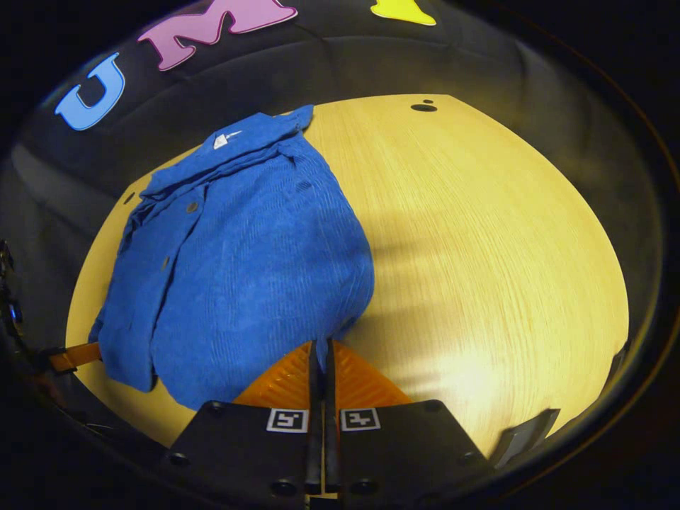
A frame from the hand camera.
Q: Is the spot at (x=364, y=356) nearer than 20 cm to the camera or not?
A: yes
Q: Of the spot at (x=335, y=212) and the spot at (x=380, y=377), which sits deeper in the scene?
A: The spot at (x=335, y=212), it's more distant.
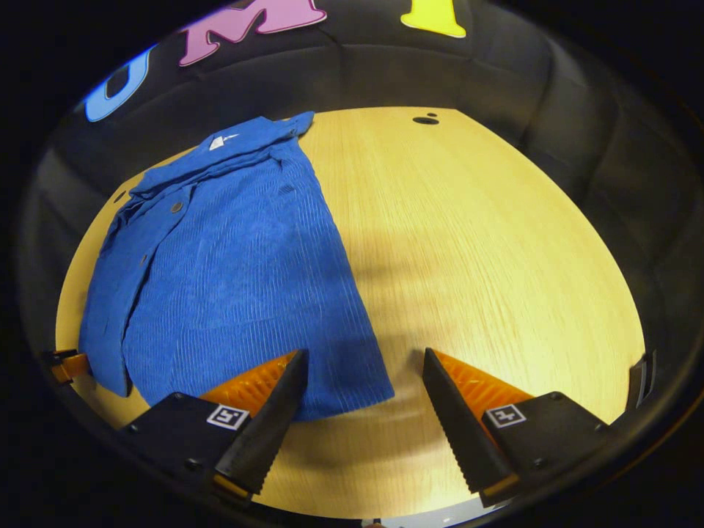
Q: Is the spot at (x=460, y=116) nearer than 30 cm to the camera or not?
A: no
Q: Of the spot at (x=355, y=427) and the spot at (x=283, y=400), which sits deeper in the scene?
A: The spot at (x=355, y=427), it's more distant.
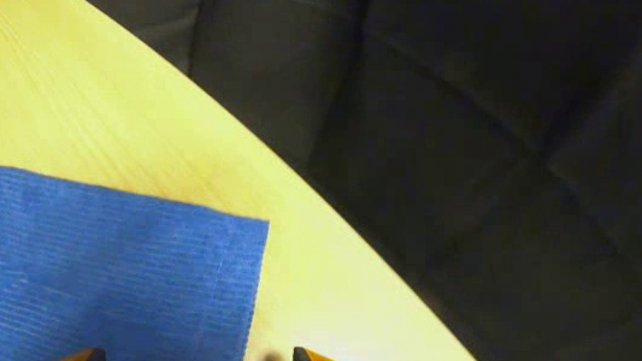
Q: Is the spot at (x=159, y=282) nearer than 7 cm to the camera or not?
A: no
Q: Of the spot at (x=514, y=105) and the spot at (x=270, y=360), which sits deeper in the scene?
A: The spot at (x=514, y=105), it's more distant.
